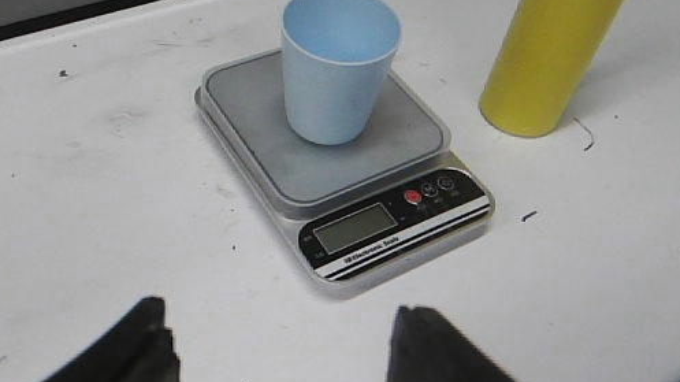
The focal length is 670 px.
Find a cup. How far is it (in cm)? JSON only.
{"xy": [342, 33], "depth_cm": 45.1}
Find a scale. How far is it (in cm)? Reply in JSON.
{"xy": [375, 204], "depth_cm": 44.9}
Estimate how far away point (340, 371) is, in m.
0.39
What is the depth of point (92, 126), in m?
0.51
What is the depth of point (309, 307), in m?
0.42
